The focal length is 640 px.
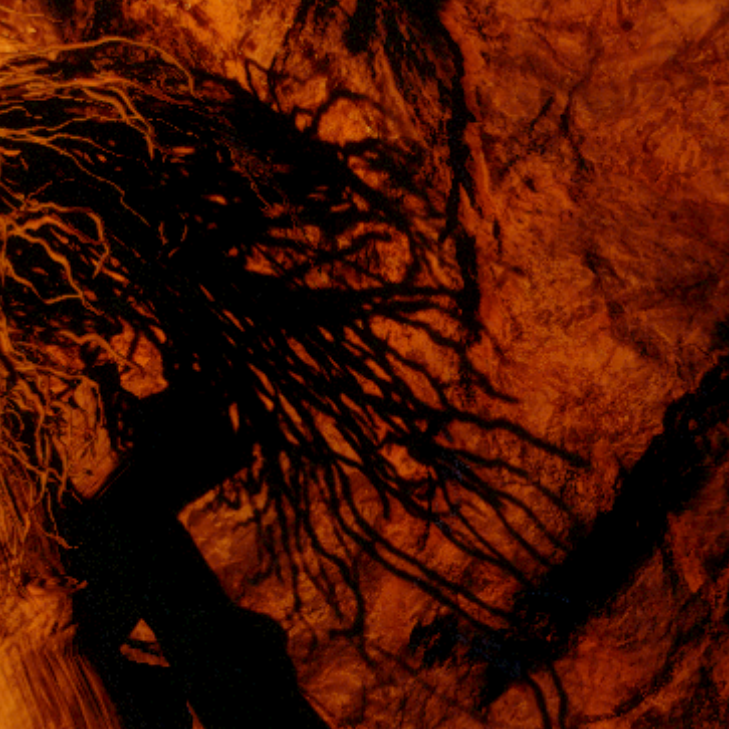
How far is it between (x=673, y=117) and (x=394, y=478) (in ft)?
3.49

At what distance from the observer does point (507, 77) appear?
5.00 ft

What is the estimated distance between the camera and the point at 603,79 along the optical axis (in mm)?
1473

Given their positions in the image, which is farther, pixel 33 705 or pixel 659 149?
pixel 659 149

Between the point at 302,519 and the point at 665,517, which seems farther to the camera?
the point at 302,519

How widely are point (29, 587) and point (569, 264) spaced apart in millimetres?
1313

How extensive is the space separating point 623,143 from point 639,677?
120 centimetres

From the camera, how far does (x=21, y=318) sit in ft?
6.17

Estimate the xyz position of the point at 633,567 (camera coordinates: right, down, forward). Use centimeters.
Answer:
(59, 44, 133)

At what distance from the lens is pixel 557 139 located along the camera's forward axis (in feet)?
4.89

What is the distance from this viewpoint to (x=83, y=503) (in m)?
1.64

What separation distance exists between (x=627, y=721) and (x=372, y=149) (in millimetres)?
1379

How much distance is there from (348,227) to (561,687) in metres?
1.16

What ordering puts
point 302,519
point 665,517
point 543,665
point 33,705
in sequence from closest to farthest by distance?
point 33,705, point 665,517, point 543,665, point 302,519

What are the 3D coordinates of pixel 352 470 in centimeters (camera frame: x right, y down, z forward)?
(-2, 28, 170)

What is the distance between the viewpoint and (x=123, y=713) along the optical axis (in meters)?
1.29

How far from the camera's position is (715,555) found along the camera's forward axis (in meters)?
1.31

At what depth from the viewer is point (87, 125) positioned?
1525 mm

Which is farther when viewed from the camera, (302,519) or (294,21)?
(302,519)

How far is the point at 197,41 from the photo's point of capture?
159 cm

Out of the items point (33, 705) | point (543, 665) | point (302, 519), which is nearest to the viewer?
point (33, 705)

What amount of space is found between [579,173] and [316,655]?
4.41 feet

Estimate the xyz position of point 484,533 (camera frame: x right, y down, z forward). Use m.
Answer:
(0.29, 0.40, 1.47)
